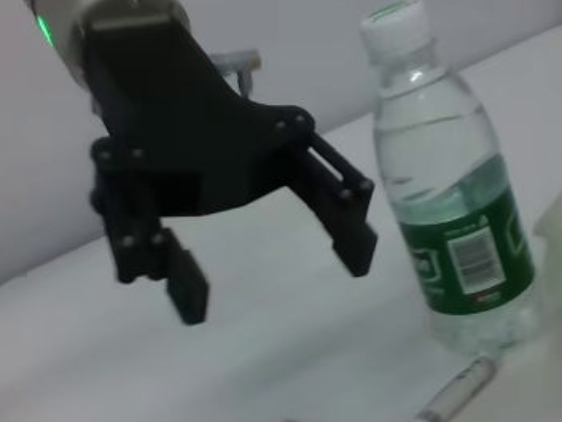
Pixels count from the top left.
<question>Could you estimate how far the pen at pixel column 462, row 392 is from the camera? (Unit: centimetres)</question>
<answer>45.0</answer>
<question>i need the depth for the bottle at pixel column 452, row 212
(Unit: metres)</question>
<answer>0.446</answer>
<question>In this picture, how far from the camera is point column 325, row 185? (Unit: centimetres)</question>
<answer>39.5</answer>
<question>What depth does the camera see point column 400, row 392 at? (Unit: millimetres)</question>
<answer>481</answer>
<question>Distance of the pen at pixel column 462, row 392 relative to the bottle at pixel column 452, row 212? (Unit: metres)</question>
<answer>0.086</answer>
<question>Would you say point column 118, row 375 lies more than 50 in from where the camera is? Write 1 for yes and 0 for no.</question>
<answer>0</answer>
